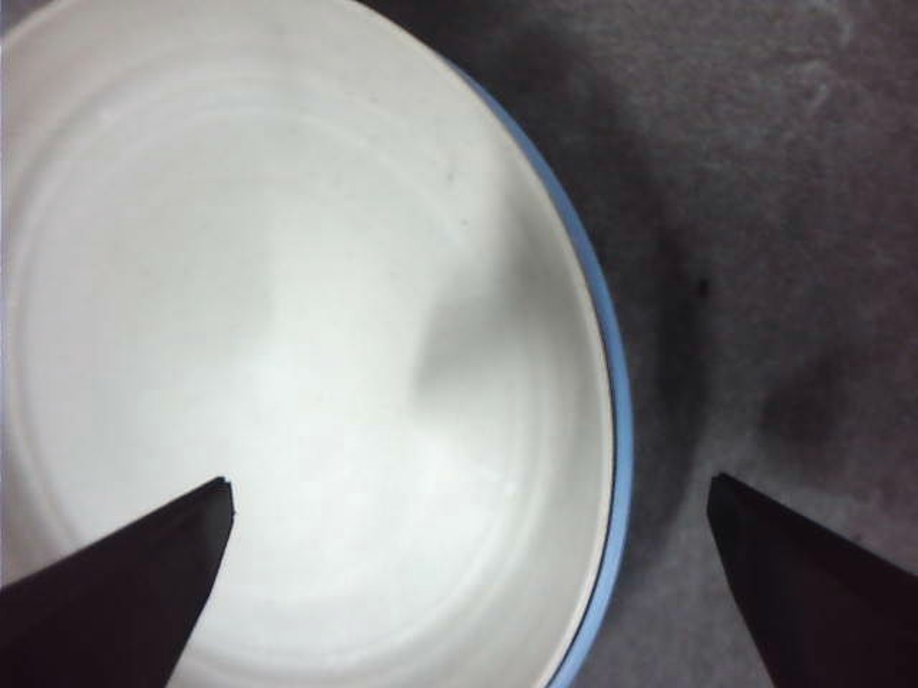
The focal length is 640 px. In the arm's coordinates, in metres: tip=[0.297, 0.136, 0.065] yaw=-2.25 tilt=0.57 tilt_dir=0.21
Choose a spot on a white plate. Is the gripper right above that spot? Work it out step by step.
White plate: at (294, 280)
Spot straight below the gripper: (531, 467)
Offset right in the image ≈ -0.067 m
Offset up in the image ≈ 0.045 m
Image right, in the arm's axes = (cos(yaw), sin(yaw)) = (cos(-2.25), sin(-2.25)) = (-0.628, -0.778)
Image up, in the arm's axes = (-sin(yaw), cos(yaw)) = (0.778, -0.628)
Move = offset right · image right + offset up · image up = -0.067 · (-0.628, -0.778) + 0.045 · (0.778, -0.628) = (0.077, 0.024) m
New position = tip + move = (0.297, 0.136) + (0.077, 0.024) = (0.374, 0.160) m
Distance to move = √(0.077² + 0.024²) = 0.081 m
Lined up (within 0.02 m)? 0.081 ≥ 0.02, so no
